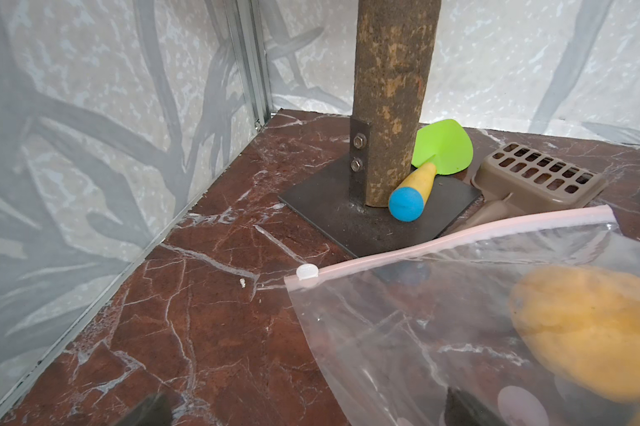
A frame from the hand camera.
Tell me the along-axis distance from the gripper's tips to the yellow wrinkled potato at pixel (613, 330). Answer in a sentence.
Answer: Ignoring sideways offset, the yellow wrinkled potato at pixel (613, 330) is ahead of the fingertips along the approach axis by 0.037 m.
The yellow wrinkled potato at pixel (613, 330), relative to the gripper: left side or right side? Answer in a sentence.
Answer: With respect to the fingers, the yellow wrinkled potato at pixel (613, 330) is located on the right.
